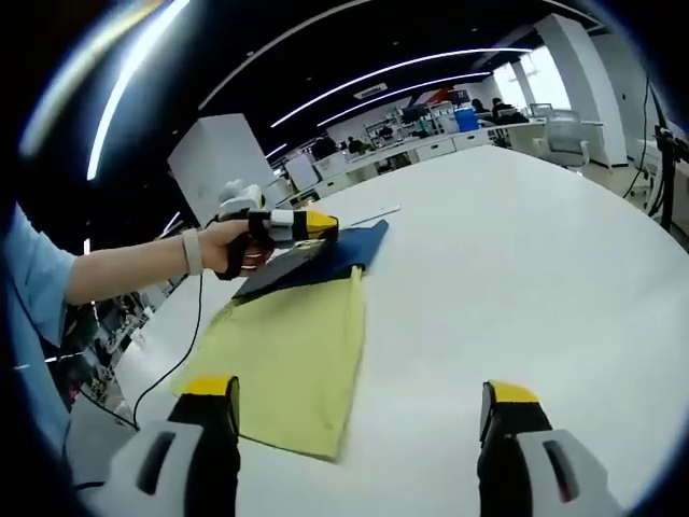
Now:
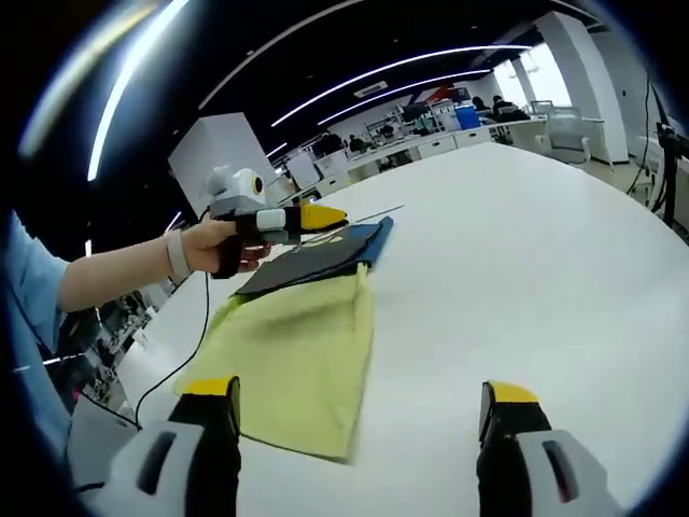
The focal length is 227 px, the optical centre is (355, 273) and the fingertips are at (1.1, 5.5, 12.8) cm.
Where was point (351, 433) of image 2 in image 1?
[341, 433]
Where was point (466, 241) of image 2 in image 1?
[460, 245]
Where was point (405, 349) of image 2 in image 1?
[396, 352]
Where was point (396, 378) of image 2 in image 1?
[386, 381]
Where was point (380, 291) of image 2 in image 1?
[374, 293]
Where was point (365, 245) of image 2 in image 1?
[359, 247]
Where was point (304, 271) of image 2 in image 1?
[300, 274]
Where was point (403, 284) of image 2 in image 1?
[395, 288]
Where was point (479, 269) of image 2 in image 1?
[471, 273]
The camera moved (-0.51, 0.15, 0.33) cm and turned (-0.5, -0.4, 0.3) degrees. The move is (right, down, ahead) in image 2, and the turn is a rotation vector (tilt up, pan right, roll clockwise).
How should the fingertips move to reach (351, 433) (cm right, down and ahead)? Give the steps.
Same point in image 1: (341, 433)
Lens distortion: too large to triangulate
Estimated depth ≈ 13.0 cm
Right of the camera ≈ -0.3 cm
Down from the camera ≈ 11.1 cm
From the fingertips = (right, down, depth) − fingertips = (-0.3, 11.1, 13.0) − (1.1, 5.5, 12.8) = (-1.4, 5.6, 0.2) cm
Is that point where the fingertips would close? no
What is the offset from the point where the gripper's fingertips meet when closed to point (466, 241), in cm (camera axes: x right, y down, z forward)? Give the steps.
Same point in image 1: (460, 245)
Lens distortion: small
With the camera's turn undone = (460, 245) rotated by (0.5, 0.4, -0.3) degrees = (462, 242)
Shift in x = 462 − 466 = -4 px, too small to triangulate
Estimated depth ≈ 26.3 cm
Right of the camera ≈ 14.1 cm
Down from the camera ≈ -4.0 cm
From the fingertips = (right, down, depth) − fingertips = (14.1, -4.0, 26.3) − (1.1, 5.5, 12.8) = (13.0, -9.5, 13.5) cm
Is that point where the fingertips would close? no
